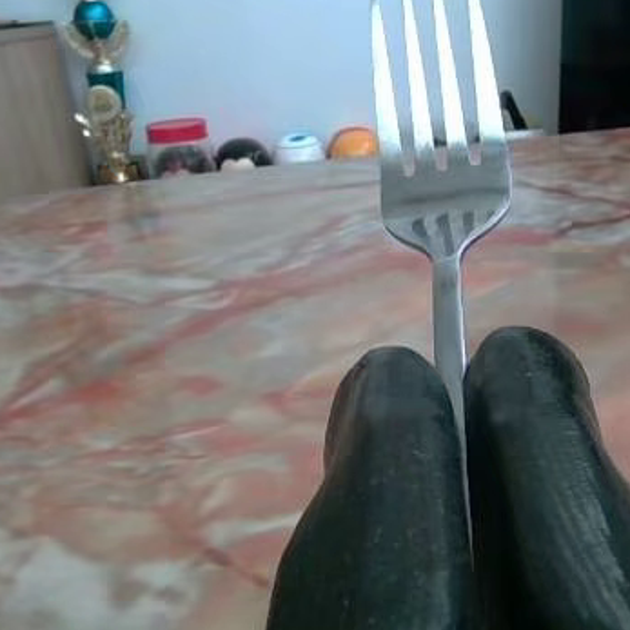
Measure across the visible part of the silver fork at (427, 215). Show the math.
True size ≈ 2.2 cm
Edges: (384, 218), (505, 210)
Apparent size = √((505 - 384)² + (218 - 210)²) = 121 px
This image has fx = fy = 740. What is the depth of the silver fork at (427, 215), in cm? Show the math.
Depth = focal length × true size / apparent size = 740 × 2.2 / 121 = 13.5 cm
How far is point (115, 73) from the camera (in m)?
1.27
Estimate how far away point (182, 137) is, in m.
1.20
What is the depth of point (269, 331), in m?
0.43
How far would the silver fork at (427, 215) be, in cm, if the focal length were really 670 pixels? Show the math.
Depth = focal length × true size / apparent size = 670 × 2.2 / 121 = 12.2 cm
